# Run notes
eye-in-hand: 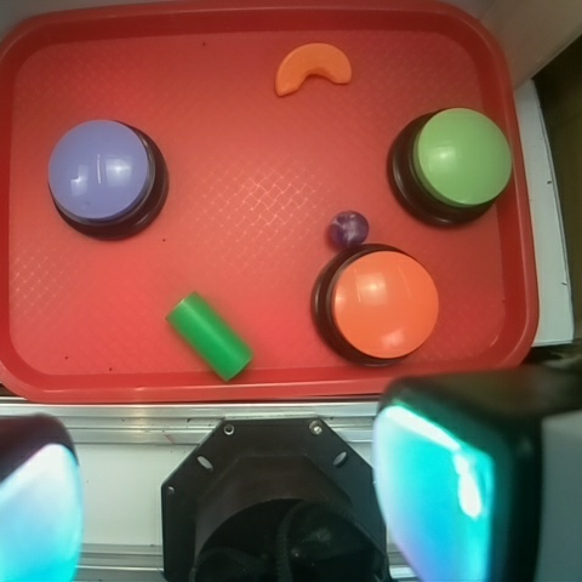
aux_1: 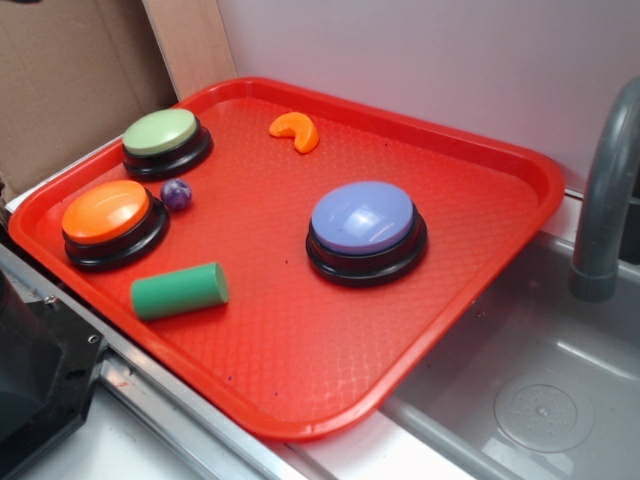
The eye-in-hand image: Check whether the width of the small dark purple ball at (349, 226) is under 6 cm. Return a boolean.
True
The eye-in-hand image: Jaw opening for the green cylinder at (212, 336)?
About 2.9 cm.
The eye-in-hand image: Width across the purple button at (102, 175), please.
About 8.0 cm.
